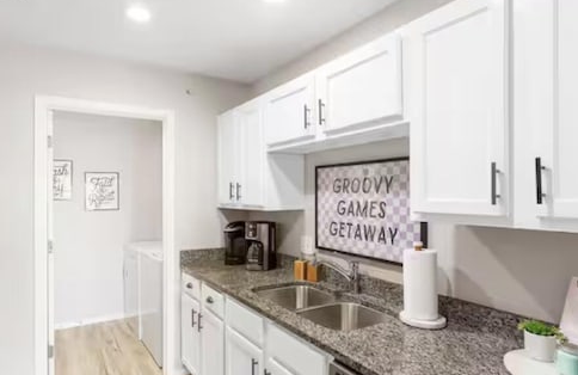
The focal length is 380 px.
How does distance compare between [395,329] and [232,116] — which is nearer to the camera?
[395,329]

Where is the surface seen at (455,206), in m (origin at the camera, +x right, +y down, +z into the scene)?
(0.60, 0.07, 1.43)

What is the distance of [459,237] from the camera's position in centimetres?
179

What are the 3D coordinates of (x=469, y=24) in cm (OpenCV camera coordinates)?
(63, -57, 139)

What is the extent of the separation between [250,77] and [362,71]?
5.36 feet

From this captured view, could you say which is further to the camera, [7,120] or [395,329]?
[7,120]

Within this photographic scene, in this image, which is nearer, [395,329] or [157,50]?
[395,329]

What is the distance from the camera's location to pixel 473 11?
1372mm

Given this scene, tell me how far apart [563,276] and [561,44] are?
2.67 feet

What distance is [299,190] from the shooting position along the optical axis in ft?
9.11

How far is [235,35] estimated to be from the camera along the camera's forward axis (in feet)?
7.89

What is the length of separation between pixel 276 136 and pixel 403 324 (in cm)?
135

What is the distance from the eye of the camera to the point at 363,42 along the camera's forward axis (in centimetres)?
228

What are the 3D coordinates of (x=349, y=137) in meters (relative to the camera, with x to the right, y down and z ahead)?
(0.31, -0.26, 1.99)

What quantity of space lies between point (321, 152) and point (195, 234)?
1277 millimetres

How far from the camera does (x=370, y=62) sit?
1.76m

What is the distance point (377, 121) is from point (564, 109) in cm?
71

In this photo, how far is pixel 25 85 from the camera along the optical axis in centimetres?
243

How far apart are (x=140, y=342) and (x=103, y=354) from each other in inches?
15.0

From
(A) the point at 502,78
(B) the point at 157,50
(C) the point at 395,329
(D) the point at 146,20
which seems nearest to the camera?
(A) the point at 502,78

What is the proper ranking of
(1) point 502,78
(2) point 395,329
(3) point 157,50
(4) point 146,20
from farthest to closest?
(3) point 157,50, (4) point 146,20, (2) point 395,329, (1) point 502,78

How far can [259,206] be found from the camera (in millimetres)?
2701

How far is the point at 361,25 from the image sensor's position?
90.4 inches
